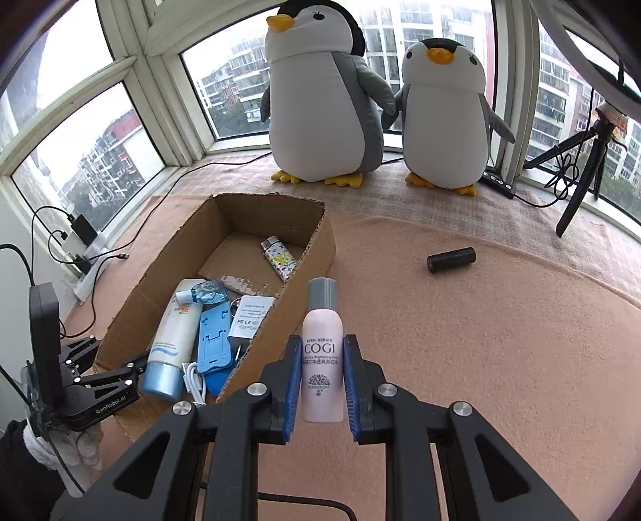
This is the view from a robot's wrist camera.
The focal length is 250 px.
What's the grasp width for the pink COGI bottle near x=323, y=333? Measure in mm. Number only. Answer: 18
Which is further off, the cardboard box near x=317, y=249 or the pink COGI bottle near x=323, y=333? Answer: cardboard box
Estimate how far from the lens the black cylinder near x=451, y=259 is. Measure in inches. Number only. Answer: 8.6
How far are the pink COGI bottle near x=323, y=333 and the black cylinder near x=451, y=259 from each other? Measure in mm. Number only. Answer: 173
